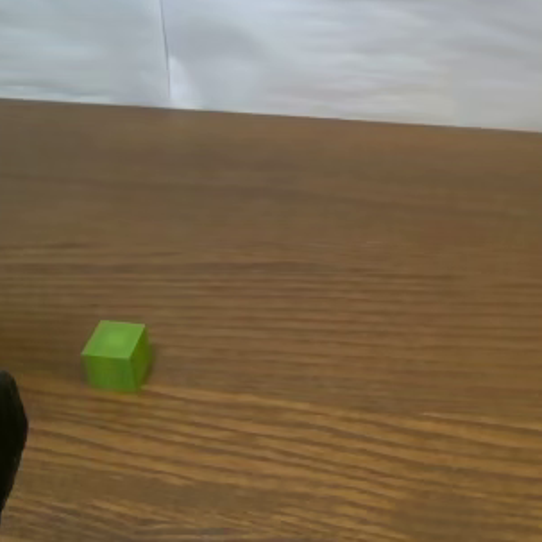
**What's the range from the camera to the green cube at (117,353)?
1) 16.1 cm
2) 30.8 cm**
2) 30.8 cm

**Is the green cube at (117,353) small enough across to fit a 1.7 cm opening?
1) No
2) Yes**
1) No

